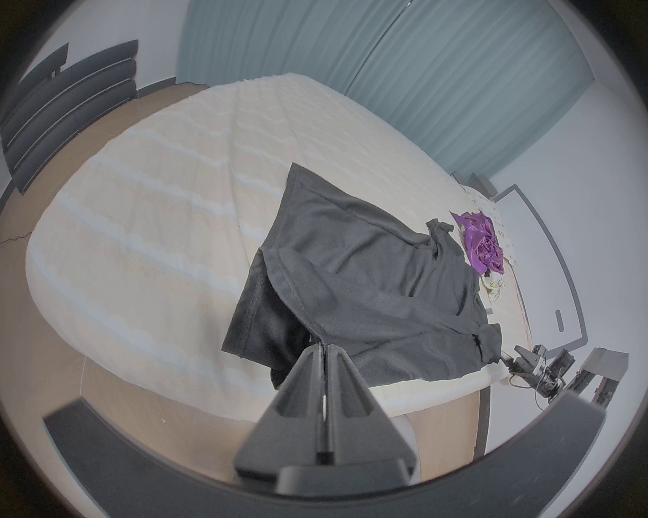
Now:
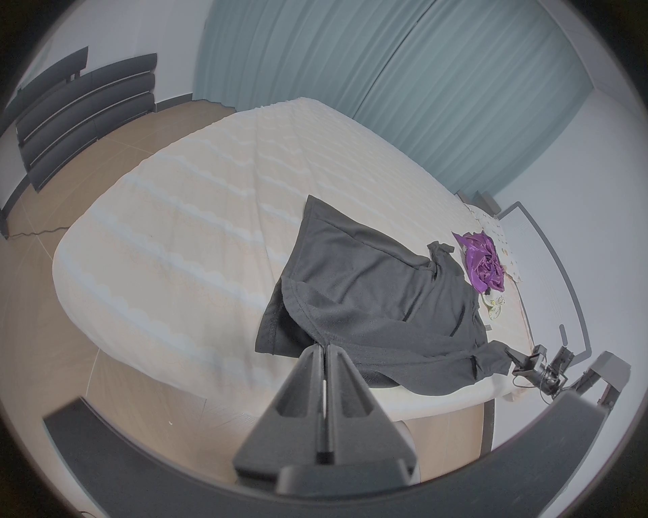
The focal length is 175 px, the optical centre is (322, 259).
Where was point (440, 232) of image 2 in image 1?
[438, 210]
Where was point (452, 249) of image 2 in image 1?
[451, 228]
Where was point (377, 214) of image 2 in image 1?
[371, 187]
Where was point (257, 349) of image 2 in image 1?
[227, 347]
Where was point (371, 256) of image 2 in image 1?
[366, 232]
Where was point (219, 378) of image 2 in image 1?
[186, 381]
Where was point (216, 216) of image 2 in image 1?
[183, 189]
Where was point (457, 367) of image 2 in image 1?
[457, 350]
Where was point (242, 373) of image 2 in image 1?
[212, 375]
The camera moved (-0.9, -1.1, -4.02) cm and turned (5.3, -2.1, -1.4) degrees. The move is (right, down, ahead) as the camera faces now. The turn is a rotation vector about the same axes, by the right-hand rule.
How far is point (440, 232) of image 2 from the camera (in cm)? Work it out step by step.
In image 1: (438, 210)
Lens distortion: too large to triangulate
Depth by eye ≈ 57.2 cm
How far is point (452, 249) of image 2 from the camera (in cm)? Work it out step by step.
In image 1: (451, 228)
Lens distortion: too large to triangulate
Depth by eye ≈ 47.8 cm
